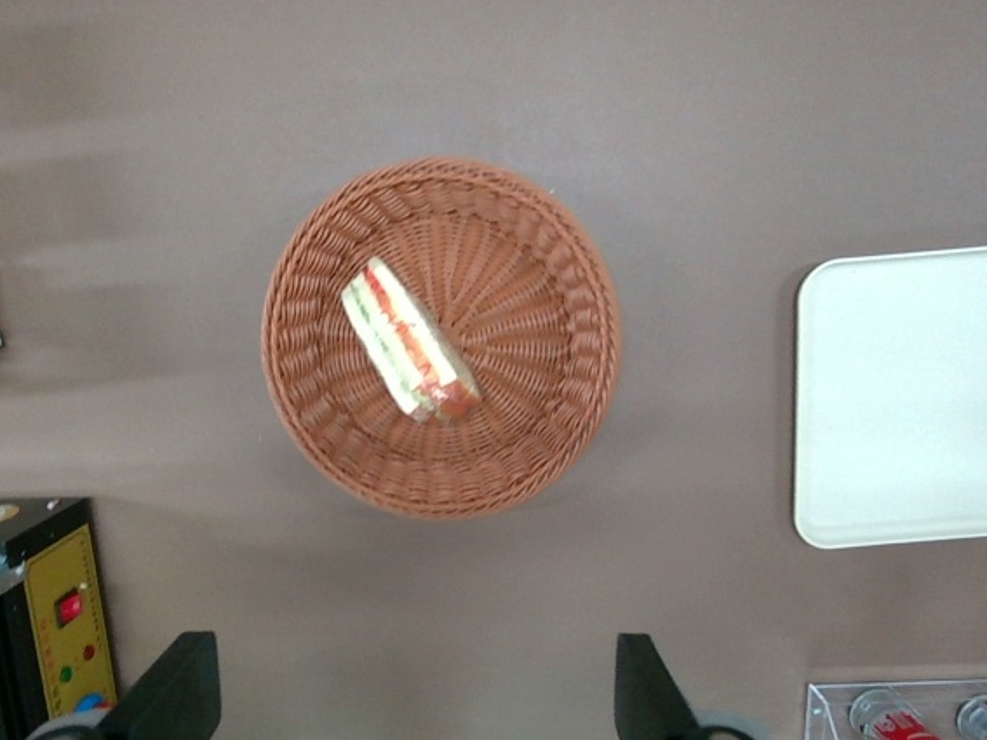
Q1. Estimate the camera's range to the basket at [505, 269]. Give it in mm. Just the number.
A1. 575

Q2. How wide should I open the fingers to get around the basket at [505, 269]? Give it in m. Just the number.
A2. 0.289

